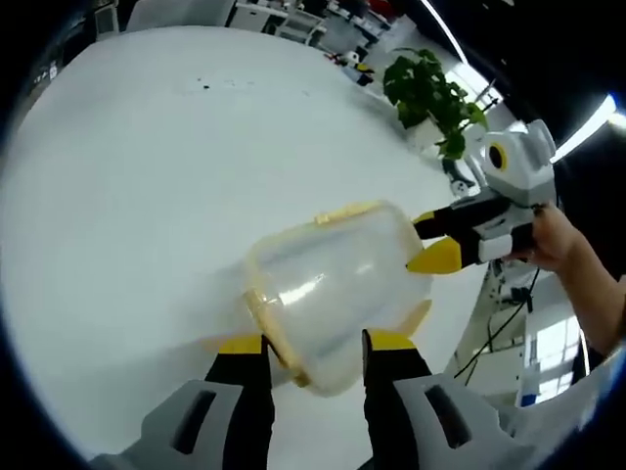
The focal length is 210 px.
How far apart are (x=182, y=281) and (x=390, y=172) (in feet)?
1.31

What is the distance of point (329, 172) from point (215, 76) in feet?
0.94

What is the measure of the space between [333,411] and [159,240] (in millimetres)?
230

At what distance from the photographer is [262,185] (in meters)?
0.22

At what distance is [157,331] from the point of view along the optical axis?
0.11 meters

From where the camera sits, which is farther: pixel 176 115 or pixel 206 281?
pixel 176 115

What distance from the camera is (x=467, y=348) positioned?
1.77 meters

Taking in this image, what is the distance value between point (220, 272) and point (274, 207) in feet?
0.30

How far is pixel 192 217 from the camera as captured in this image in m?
0.17

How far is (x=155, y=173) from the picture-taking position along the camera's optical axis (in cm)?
15.6

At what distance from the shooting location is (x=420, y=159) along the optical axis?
1.829 feet

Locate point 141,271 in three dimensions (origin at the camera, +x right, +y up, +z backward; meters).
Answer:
(-0.145, -0.029, -0.122)

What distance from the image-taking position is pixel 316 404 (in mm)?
150

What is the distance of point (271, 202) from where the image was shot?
0.22 metres

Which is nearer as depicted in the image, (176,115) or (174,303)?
(174,303)

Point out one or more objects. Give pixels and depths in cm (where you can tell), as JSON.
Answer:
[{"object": "white table", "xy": [147, 176], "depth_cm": 15.0}, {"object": "yellow latch", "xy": [269, 328]}, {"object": "clear plastic container", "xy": [328, 289]}, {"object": "potted plant", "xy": [430, 98], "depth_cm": 39.9}]

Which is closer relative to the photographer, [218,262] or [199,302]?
[199,302]

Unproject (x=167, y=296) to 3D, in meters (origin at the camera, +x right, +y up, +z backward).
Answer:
(-0.120, -0.048, -0.129)
